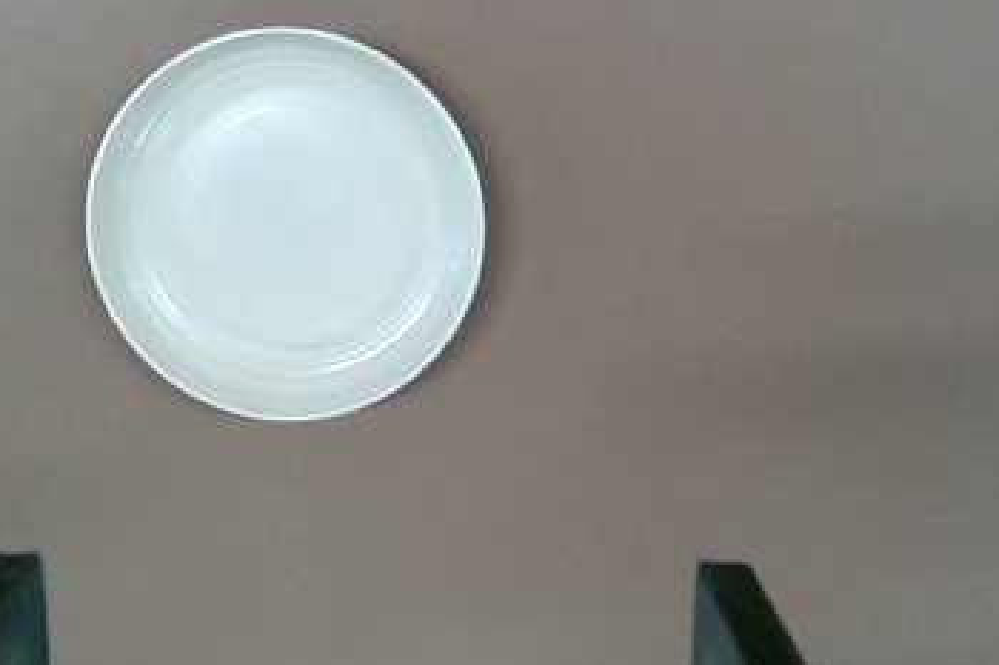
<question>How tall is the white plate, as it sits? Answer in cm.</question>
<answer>1.9 cm</answer>
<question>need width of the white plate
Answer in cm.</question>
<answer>19.9 cm</answer>
